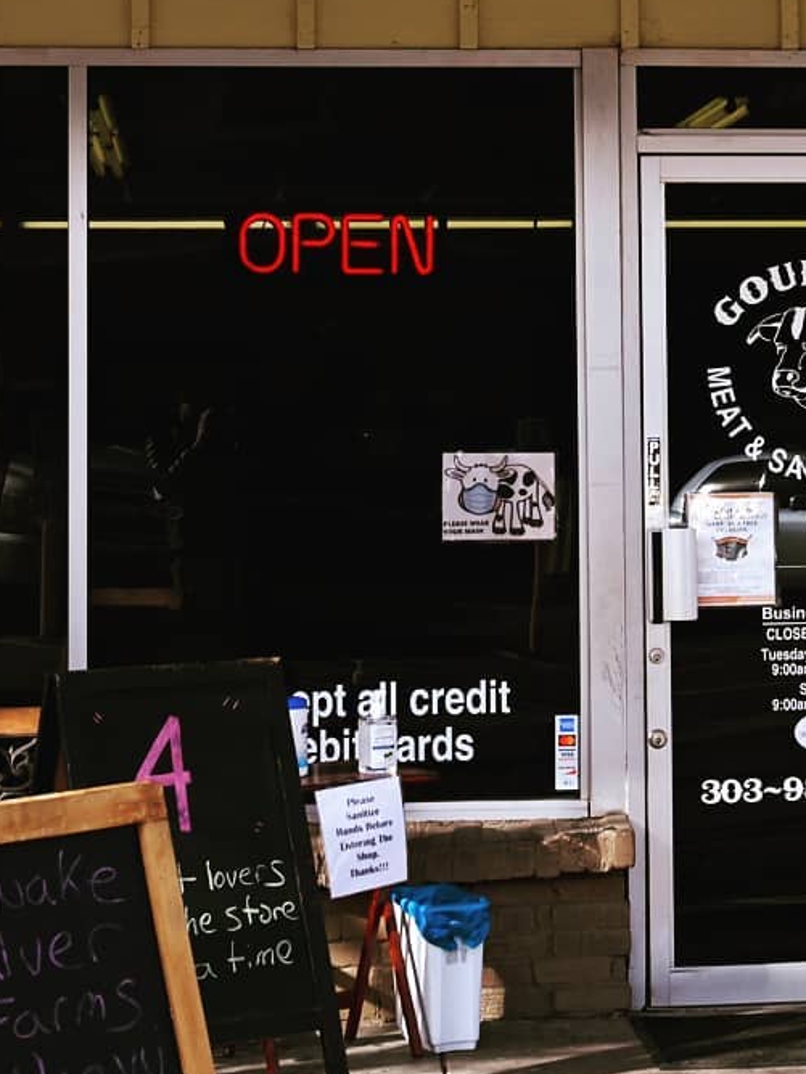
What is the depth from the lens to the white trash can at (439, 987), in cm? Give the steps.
Edges: (426, 908), (447, 1055)
Physical span across the line of sight ≈ 39.8 cm
Span in the image = √((447 − 426)² + (1055 − 908)²) = 148 px
Focal length ≈ 2620 px
Depth = focal length × physical span ÷ span in the image = 2620 × 39.8 ÷ 148 = 704.6 cm
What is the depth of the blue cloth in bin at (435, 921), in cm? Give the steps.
Edges: (399, 913), (491, 913)
Physical span across the line of sight ≈ 24.6 cm
Span in the image = 491 − 399 = 92 px
Depth = focal length × physical span ÷ span in the image = 2620 × 24.6 ÷ 92 = 700.6 cm
